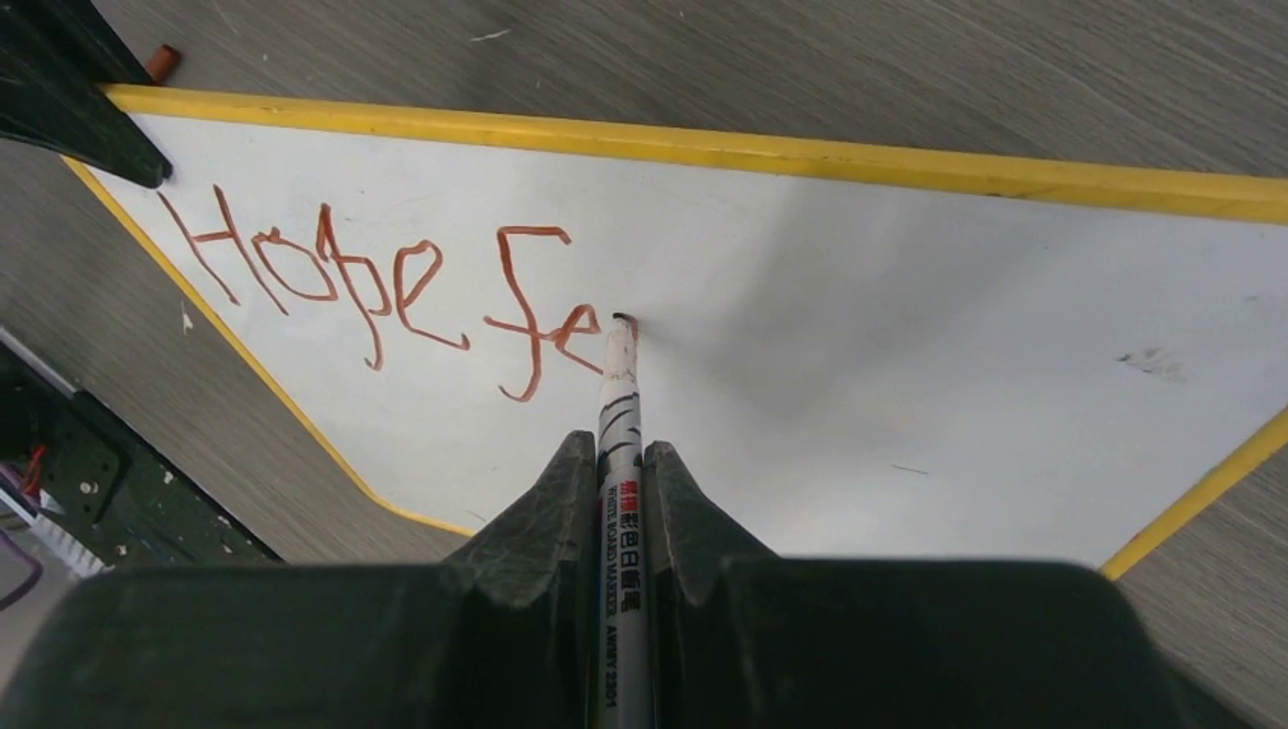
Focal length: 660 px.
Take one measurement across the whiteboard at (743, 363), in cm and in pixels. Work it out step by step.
True size ≈ 33.6 cm
Endpoints: (214, 314), (1274, 414)
Size in the image = √((1274 - 214)² + (414 - 314)²) = 1065 px
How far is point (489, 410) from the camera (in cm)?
25.9
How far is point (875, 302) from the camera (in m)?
0.153
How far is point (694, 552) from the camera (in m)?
0.082
